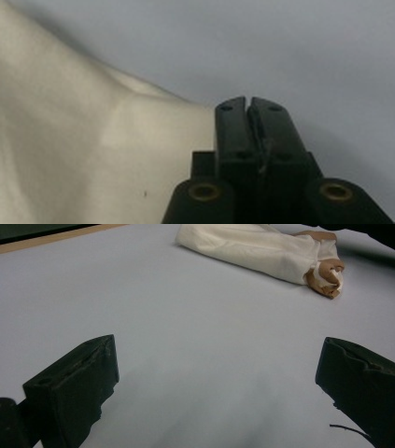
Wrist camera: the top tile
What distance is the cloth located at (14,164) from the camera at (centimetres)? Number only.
13.7
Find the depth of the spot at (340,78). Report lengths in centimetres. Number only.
14.6
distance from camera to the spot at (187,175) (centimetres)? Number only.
12.8
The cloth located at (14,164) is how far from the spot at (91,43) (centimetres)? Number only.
5.5
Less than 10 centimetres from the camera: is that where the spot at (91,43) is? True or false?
False.
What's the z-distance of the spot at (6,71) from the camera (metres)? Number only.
0.153
